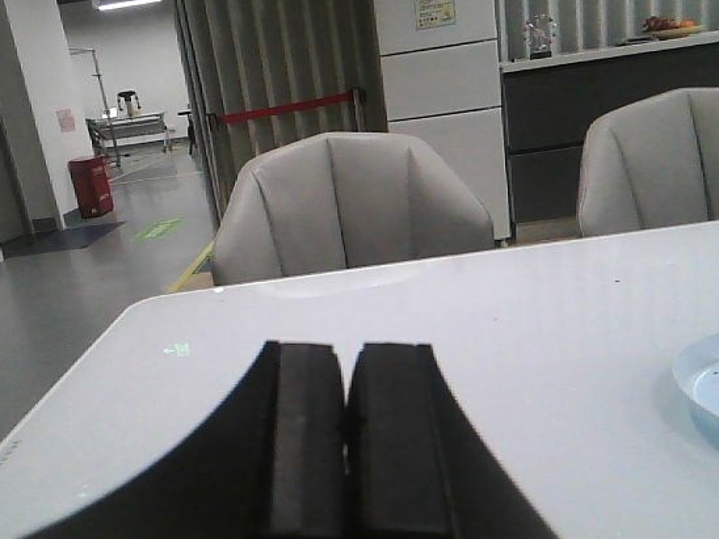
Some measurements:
The 3D distance between the point at (273,226) and the point at (483,311) comes to 560 mm.
Of the point at (483,311) and the point at (605,148), the more distant from the viewpoint is the point at (605,148).
The depth of the point at (436,220) is 1159 mm.
The estimated depth of the point at (273,226) from the camera is 1181 mm.
In the real scene, the point at (697,203) and the point at (605,148) are separated by 181 mm, point to point.
